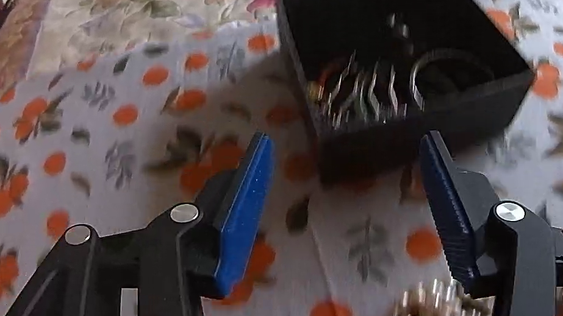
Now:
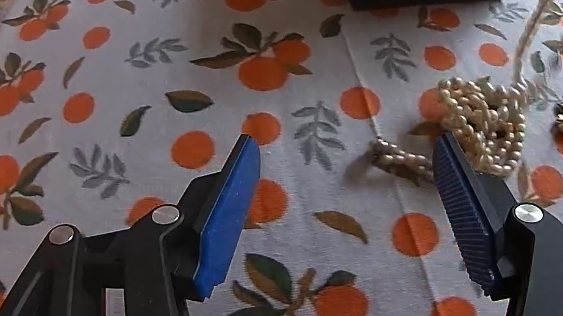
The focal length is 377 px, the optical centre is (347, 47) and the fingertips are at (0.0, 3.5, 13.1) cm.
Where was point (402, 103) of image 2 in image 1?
[377, 313]
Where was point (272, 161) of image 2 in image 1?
out of view
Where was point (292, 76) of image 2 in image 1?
[256, 288]
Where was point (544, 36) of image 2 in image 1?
[552, 177]
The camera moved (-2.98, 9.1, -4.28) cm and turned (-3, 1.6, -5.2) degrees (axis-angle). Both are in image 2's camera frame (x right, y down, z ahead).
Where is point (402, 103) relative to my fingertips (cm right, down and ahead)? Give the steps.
Match in image 1: (377, 313)
Lens distortion: too large to triangulate
Estimated depth ≈ 19.6 cm
Right of the camera = (x − centre x) × depth ÷ focal length = (402 − 347) × 19.6 ÷ 377 = 2.9 cm
Down from the camera = (y − centre y) × depth ÷ focal length = (103 − 47) × 19.6 ÷ 377 = 2.9 cm
Offset = (right, down, depth) − fingertips = (2.9, 2.9, 19.6) − (0.0, 3.5, 13.1) = (2.9, -0.6, 6.5) cm
Between the fingers? no
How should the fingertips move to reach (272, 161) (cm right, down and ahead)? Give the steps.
Match in image 1: out of view, so can't triangulate
Estimated depth ≈ 16.4 cm
Right of the camera ≈ -3.4 cm
Down from the camera ≈ 5.2 cm
Offset = (right, down, depth) − fingertips = (-3.4, 5.2, 16.4) − (0.0, 3.5, 13.1) = (-3.4, 1.7, 3.3) cm
Between the fingers? no
